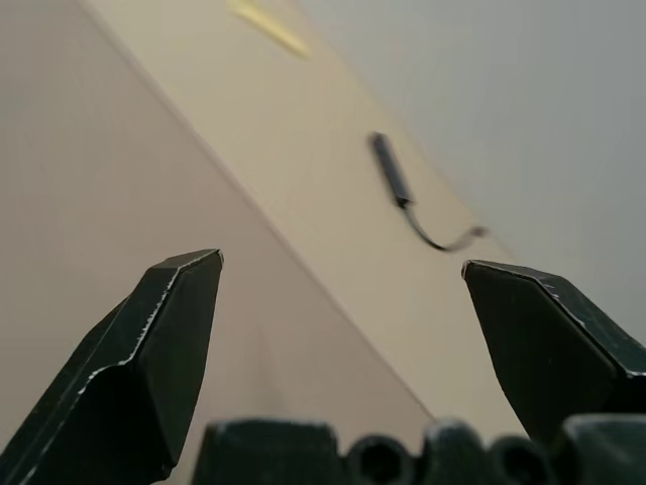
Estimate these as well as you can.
Tell me: pixel (561,348) or pixel (359,150), which is nearer the camera?
(1) pixel (561,348)
(2) pixel (359,150)
=> (1) pixel (561,348)
which of pixel (171,346) and pixel (375,205) does the camera see from farther away
(1) pixel (375,205)
(2) pixel (171,346)
=> (1) pixel (375,205)
How far into the scene is pixel (558,342), counting from the camera?
(1) 3 inches
(2) 2 inches
=> (1) 3 inches
Let me know whether pixel (563,400) is farther from the camera than 2 inches.
(1) Yes
(2) No
=> (1) Yes
How long would a straight line from pixel (563,400) to pixel (375,205) be?
(1) 17 inches
(2) 33 inches
=> (1) 17 inches
